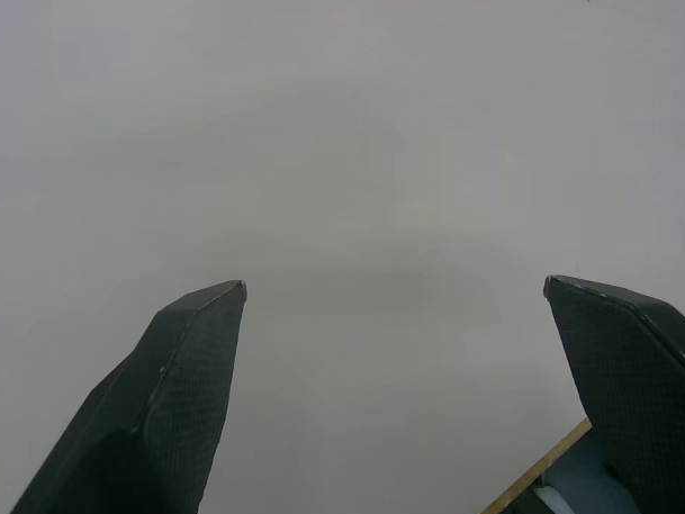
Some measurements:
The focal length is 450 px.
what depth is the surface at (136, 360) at 6.5 centimeters
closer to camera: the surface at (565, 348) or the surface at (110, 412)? the surface at (110, 412)
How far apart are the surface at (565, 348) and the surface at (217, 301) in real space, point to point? 7.0 centimeters
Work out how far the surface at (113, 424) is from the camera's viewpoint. 5.6 centimeters
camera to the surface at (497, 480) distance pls 10.6 centimeters
